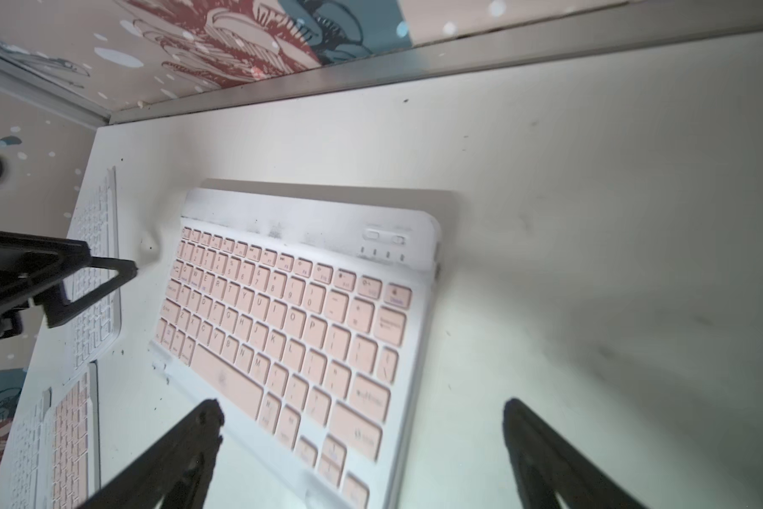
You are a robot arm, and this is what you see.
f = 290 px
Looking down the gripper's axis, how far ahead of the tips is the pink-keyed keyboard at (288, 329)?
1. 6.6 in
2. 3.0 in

2

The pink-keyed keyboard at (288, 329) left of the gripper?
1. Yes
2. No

1

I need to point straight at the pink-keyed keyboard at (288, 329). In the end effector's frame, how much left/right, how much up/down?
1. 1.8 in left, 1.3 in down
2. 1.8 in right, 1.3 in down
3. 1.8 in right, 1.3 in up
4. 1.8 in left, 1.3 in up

1

